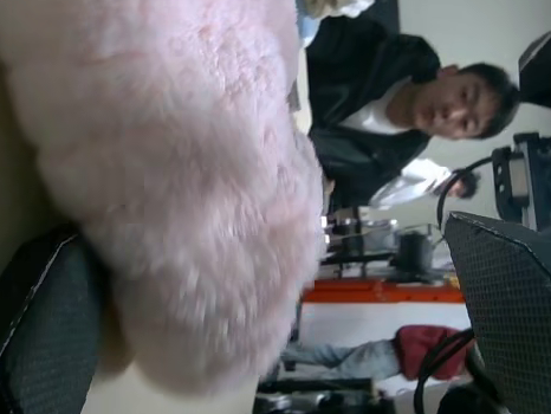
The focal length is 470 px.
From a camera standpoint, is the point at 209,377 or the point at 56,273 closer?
the point at 56,273

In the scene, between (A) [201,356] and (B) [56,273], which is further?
(A) [201,356]

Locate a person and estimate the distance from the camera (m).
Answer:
(391, 122), 1.025 m

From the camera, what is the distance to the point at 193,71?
71 mm

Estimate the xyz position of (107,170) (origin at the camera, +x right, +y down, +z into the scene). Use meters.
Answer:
(-0.026, -0.005, 0.069)

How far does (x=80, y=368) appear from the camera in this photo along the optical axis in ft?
0.24

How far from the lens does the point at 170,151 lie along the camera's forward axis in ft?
0.23

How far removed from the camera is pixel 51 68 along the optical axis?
62 millimetres

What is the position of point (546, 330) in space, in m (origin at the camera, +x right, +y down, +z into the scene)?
(0.039, 0.018, 0.071)

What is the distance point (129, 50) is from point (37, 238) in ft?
0.11

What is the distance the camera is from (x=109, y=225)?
0.07 m

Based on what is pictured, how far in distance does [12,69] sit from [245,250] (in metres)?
0.05

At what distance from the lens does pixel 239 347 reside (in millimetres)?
92

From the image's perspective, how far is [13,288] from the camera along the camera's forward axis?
0.06 m

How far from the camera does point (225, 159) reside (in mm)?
77

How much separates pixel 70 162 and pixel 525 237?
7.4 cm

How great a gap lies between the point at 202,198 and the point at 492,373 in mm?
60
